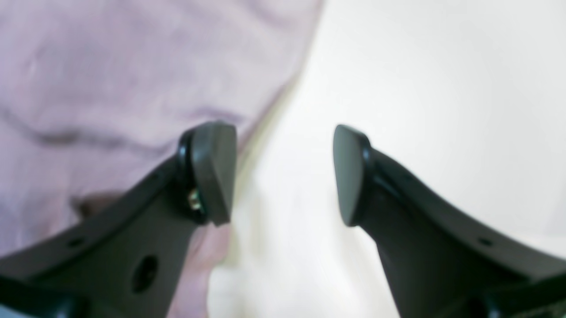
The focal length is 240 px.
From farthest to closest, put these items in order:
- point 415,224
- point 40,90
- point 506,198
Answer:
point 506,198, point 40,90, point 415,224

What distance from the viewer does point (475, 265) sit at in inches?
1.93

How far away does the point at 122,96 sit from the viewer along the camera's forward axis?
16.4 cm

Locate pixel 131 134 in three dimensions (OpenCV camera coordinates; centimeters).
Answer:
(-10.1, -1.7, 16.1)

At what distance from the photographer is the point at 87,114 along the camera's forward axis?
158 mm

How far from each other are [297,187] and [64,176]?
0.502 ft

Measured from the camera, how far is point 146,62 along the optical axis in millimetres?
170

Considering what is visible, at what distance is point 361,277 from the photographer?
190 millimetres

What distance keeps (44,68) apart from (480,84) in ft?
1.093

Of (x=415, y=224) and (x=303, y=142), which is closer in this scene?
(x=415, y=224)

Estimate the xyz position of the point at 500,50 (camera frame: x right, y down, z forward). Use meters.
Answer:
(0.193, -0.097, 0.213)

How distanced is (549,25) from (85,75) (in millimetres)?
395

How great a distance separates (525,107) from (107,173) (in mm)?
342

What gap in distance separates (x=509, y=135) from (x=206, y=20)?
0.273 meters

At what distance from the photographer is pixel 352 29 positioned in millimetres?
192

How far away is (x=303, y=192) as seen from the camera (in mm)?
184

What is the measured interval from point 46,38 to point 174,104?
92 millimetres

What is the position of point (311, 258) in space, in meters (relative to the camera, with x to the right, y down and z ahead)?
(0.021, 0.075, 0.184)

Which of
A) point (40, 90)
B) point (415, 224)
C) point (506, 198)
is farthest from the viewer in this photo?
point (506, 198)

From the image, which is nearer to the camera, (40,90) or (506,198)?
(40,90)

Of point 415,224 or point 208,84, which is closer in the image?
point 415,224

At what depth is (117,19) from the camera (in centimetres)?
16.8

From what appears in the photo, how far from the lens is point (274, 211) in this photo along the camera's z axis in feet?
0.591
